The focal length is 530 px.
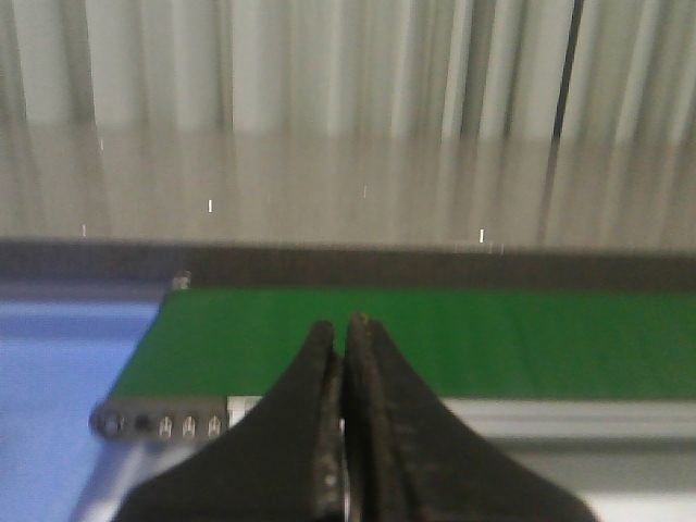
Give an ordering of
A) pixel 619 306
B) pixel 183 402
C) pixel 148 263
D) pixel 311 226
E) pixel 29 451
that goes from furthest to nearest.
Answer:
pixel 311 226 → pixel 148 263 → pixel 619 306 → pixel 29 451 → pixel 183 402

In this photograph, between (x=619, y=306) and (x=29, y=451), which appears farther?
(x=619, y=306)

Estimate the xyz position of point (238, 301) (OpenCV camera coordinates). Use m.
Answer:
(-0.093, 0.055, 0.452)

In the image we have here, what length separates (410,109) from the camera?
1133mm

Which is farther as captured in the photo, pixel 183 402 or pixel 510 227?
pixel 510 227

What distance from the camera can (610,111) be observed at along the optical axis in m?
1.15

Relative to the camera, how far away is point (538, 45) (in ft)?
3.61

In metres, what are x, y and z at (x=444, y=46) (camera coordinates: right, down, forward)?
(0.196, -0.391, 1.101)

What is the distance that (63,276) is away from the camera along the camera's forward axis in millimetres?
517

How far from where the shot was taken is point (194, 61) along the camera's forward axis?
1.08 m

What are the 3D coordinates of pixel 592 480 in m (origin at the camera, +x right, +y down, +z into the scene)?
(0.169, 0.169, 0.374)

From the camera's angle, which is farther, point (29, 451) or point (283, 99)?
point (283, 99)

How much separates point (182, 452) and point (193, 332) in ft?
0.28

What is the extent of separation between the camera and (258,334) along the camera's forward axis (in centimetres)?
40.2

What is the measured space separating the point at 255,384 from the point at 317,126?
865 mm

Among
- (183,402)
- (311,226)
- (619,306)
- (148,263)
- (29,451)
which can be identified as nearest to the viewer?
(183,402)

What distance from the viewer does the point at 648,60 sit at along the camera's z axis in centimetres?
110.7

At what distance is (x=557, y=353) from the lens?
1.280 ft

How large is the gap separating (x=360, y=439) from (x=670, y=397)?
1.112 feet

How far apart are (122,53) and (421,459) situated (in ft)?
3.84

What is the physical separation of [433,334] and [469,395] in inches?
2.86

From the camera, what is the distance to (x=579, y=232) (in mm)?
573

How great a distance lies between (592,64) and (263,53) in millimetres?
678
